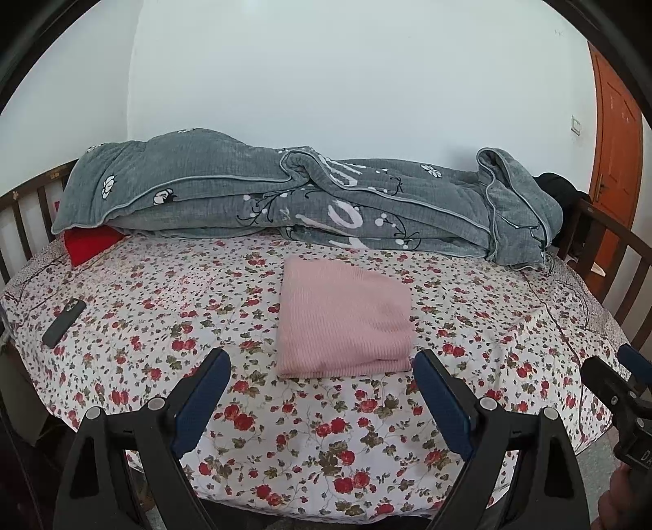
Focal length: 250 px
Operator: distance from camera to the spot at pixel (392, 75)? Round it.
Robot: roughly 26 in
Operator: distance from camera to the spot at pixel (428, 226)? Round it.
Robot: roughly 25 in
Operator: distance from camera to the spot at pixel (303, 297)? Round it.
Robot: roughly 15 in
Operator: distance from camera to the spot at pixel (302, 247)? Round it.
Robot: roughly 25 in
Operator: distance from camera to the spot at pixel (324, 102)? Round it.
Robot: roughly 29 in
